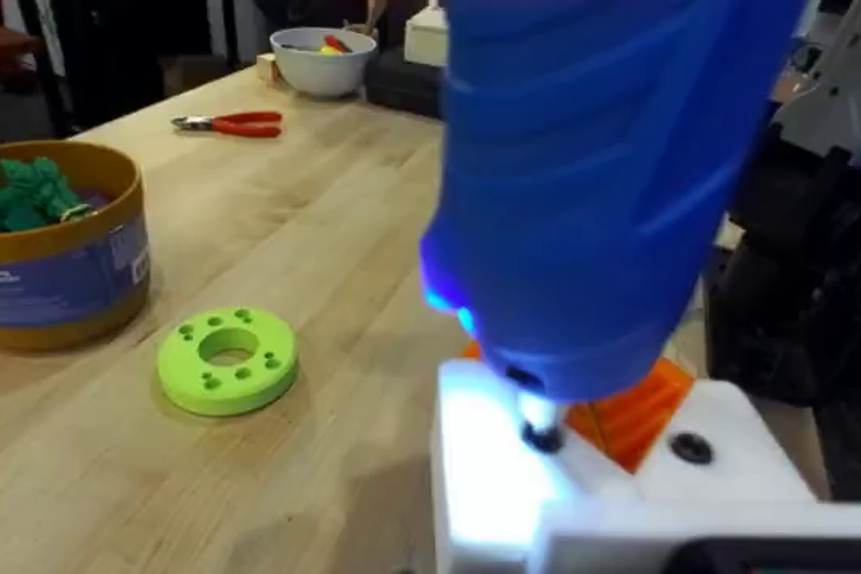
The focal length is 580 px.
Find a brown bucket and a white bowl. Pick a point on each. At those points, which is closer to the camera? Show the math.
Brown bucket: at (29, 247), depth ≈ 33.5 cm
White bowl: at (324, 64), depth ≈ 79.1 cm
Compare the depths: 33.5 < 79.1
Answer: brown bucket
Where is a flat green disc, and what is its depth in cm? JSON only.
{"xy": [227, 359], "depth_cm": 39.5}
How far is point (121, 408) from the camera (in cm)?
35.8
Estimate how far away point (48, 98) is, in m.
2.433
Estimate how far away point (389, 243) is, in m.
0.543
